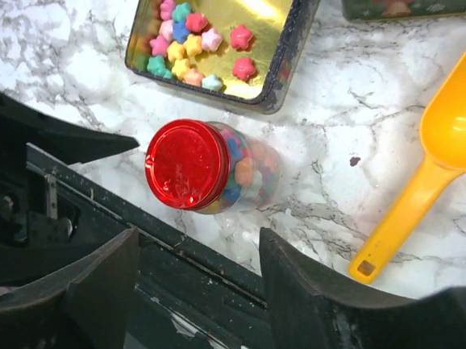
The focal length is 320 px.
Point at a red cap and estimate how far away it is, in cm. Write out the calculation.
Location: (187, 159)
Opposite edges: (181, 208), (194, 120)
Apparent size = √((194 - 181)² + (208 - 120)²) = 89 px
Actual size ≈ 6.0 cm
Distance = focal length · actual size / apparent size = 320 · 6.0 / 89 = 21.6 cm
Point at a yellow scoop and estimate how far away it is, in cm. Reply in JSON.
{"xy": [443, 122], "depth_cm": 21.9}
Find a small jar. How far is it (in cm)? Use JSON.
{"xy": [205, 168], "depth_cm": 20.8}
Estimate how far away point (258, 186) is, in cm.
26.5
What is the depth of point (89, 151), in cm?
28.7
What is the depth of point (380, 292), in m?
0.077
